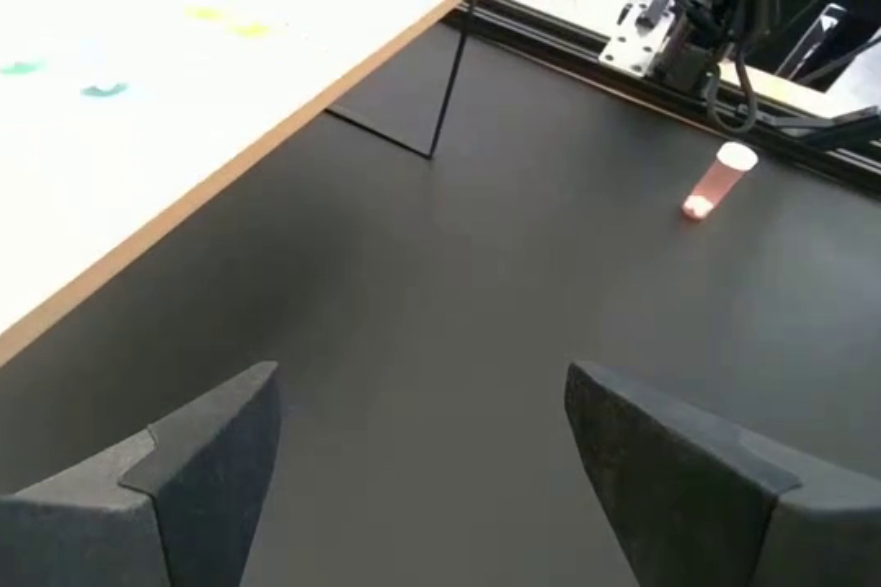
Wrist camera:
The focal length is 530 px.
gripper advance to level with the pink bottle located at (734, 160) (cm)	32.6
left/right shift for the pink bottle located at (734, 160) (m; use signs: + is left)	-0.273
